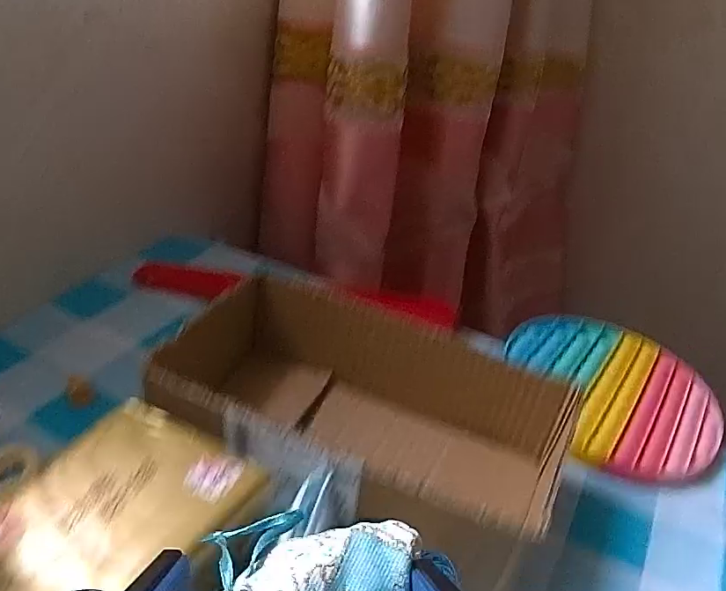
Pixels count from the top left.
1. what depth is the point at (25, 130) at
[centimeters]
43.1
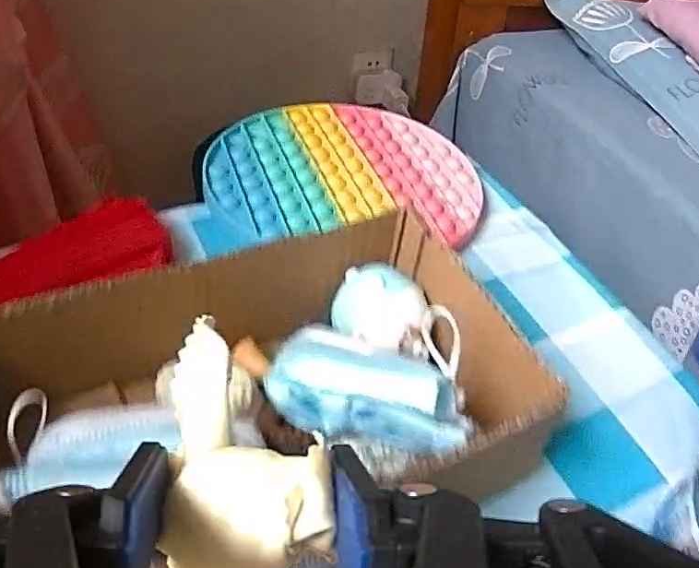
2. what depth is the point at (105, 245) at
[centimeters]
36.6
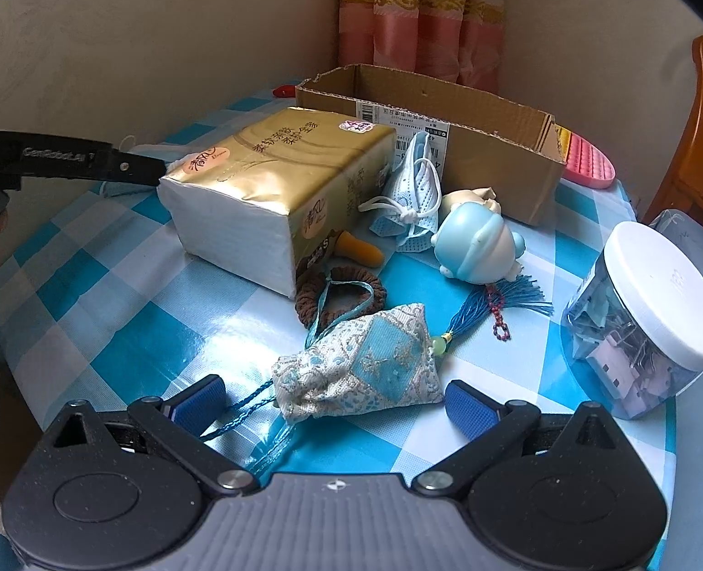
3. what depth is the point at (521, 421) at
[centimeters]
8.3
